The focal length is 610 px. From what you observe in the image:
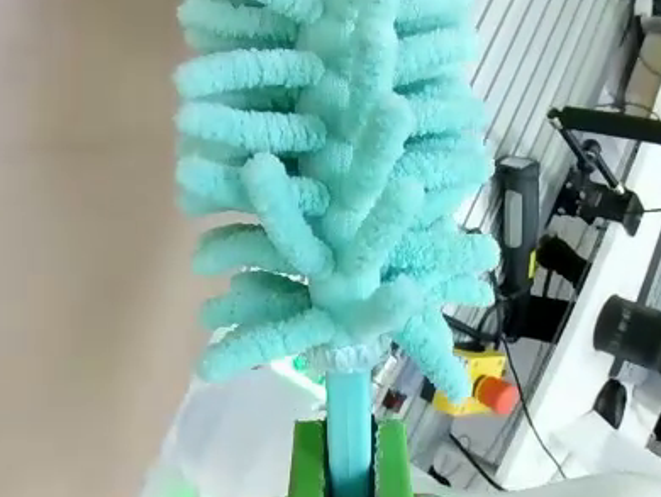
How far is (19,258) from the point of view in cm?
25.0

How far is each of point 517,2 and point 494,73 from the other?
3.78 inches

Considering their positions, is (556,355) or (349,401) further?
(556,355)

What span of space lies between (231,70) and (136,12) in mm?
187

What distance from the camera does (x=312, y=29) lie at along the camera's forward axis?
108mm

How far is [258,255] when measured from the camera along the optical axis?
0.354 ft

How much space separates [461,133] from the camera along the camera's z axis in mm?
120

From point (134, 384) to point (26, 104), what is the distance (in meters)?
0.151

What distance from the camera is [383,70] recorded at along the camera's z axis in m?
0.103

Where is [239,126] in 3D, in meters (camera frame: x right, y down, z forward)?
(-0.015, -0.021, 0.101)

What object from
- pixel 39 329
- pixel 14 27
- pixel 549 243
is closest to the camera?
pixel 14 27

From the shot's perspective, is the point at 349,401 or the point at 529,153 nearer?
the point at 349,401

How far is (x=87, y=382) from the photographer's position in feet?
0.936

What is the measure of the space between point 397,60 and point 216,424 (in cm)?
41.7

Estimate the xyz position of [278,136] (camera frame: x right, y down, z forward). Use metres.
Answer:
(-0.009, -0.019, 0.102)

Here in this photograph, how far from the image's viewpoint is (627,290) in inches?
31.16

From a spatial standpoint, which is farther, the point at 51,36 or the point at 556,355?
the point at 556,355

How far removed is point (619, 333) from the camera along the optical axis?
732 mm

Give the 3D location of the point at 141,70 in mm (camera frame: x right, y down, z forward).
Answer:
(-86, -83, 267)

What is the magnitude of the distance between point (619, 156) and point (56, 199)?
73.3cm

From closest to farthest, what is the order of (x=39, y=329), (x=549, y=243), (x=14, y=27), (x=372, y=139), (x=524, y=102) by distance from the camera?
1. (x=372, y=139)
2. (x=14, y=27)
3. (x=39, y=329)
4. (x=524, y=102)
5. (x=549, y=243)

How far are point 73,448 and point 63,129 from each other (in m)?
0.159

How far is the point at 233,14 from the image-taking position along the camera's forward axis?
108 mm
